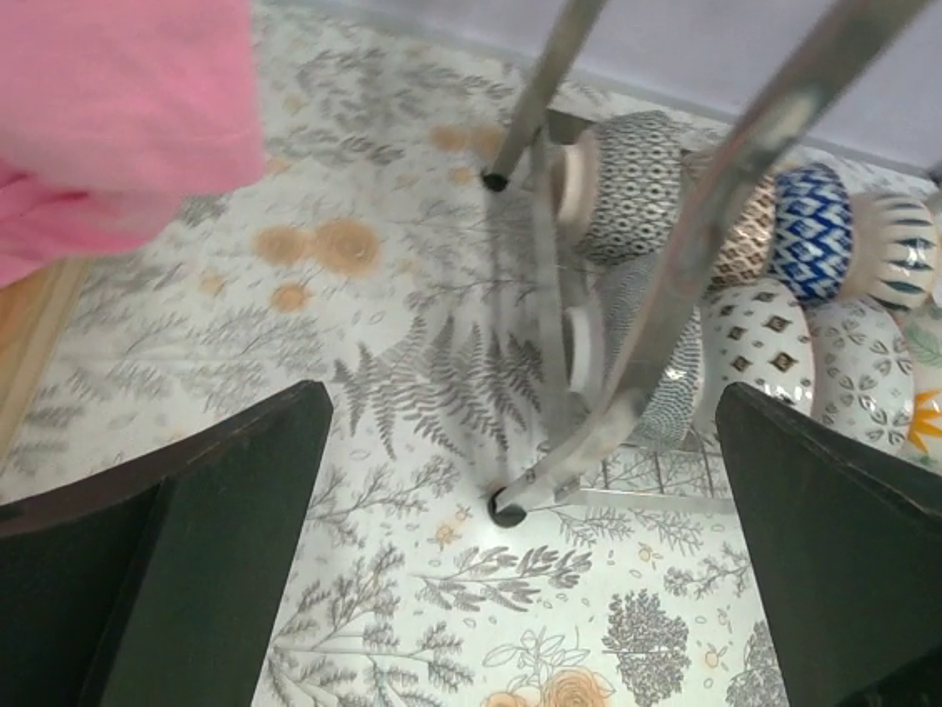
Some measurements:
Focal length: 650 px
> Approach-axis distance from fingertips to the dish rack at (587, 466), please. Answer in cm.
6.1cm.
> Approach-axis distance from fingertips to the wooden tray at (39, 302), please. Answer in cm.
11.6cm.
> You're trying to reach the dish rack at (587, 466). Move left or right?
Right.
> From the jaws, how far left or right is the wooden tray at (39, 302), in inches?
Left 9.0in.
